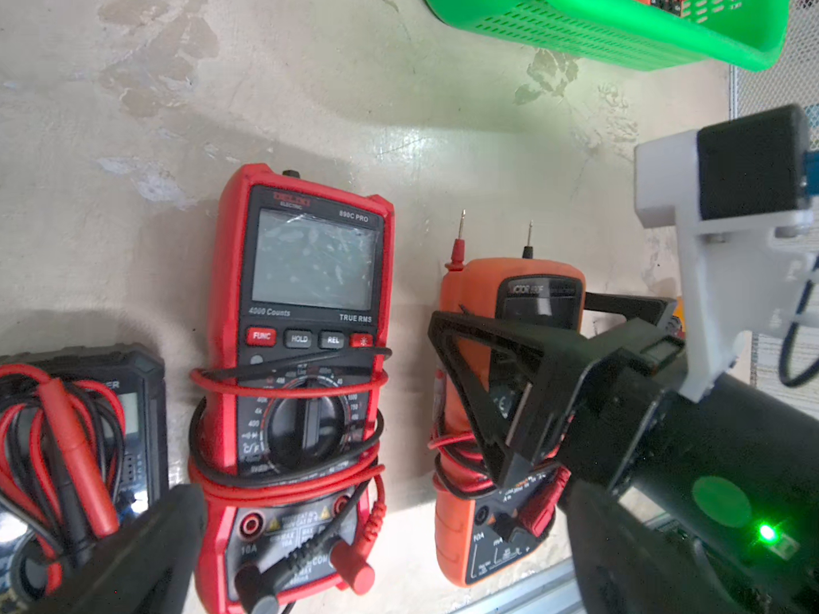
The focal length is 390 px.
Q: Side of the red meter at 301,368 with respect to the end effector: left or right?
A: left
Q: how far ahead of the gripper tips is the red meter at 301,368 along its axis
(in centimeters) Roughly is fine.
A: 7
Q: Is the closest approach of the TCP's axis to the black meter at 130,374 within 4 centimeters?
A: no
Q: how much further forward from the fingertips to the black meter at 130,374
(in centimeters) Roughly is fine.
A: 6
